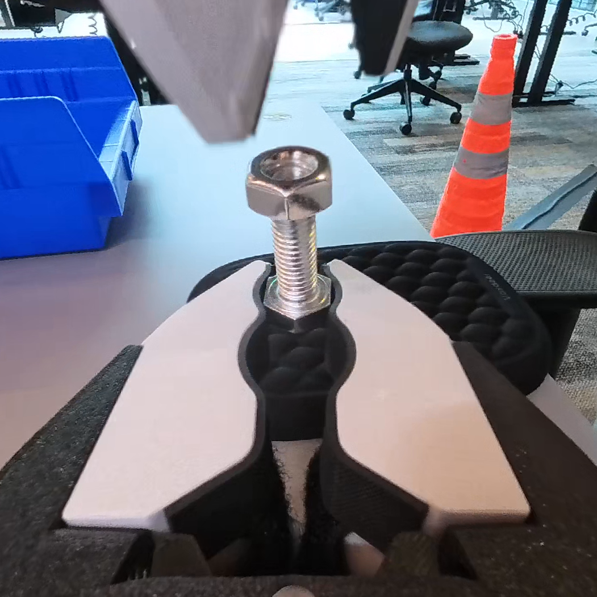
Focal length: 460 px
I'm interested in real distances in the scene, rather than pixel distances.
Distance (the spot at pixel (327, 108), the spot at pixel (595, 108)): 177.0 cm
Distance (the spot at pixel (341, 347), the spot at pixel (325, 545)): 10.0 cm
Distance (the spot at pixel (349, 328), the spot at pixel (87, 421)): 5.3 cm
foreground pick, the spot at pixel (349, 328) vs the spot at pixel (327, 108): The spot at pixel (349, 328)
